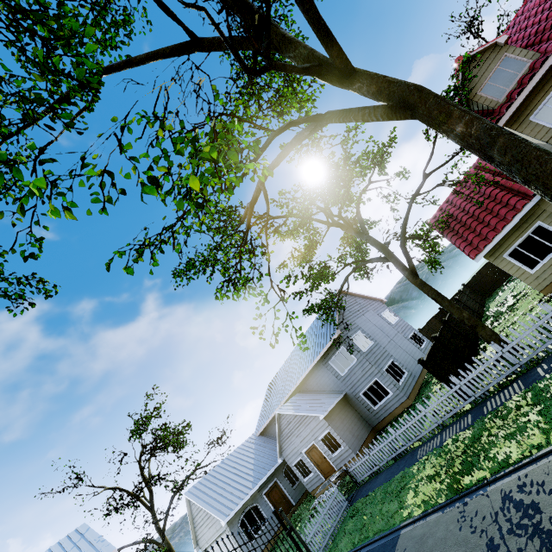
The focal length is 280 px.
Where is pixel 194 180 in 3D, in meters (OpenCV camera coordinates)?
(-1.08, -1.26, 3.66)

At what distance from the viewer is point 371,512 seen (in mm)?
10734

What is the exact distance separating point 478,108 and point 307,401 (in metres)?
20.4

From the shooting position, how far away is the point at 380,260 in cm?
1498

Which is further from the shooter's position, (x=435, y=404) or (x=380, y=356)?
(x=380, y=356)

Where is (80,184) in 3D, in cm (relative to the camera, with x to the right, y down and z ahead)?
(-251, -118, 355)

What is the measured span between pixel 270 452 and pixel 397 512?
1711cm

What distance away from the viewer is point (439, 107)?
23.7 ft

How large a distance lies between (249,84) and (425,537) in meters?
18.1

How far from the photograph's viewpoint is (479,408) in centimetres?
1002

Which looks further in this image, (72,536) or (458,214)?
(72,536)

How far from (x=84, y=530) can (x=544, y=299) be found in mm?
29681

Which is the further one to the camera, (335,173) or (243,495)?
(243,495)

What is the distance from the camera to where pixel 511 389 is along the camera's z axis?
9.15m

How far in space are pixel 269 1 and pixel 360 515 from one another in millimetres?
17755

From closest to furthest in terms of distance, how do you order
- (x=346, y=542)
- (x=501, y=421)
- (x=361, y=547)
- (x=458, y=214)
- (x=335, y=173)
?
(x=501, y=421) → (x=361, y=547) → (x=346, y=542) → (x=335, y=173) → (x=458, y=214)

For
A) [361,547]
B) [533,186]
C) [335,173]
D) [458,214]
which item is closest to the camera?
[533,186]

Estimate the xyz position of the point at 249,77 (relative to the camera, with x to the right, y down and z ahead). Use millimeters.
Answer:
(-1252, -9460, 13133)

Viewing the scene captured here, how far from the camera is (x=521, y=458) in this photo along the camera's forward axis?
21.7ft

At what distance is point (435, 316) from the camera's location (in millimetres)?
27797

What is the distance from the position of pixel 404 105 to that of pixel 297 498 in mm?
26216

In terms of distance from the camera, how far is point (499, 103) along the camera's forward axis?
39.4ft

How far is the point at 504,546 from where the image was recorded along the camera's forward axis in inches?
204
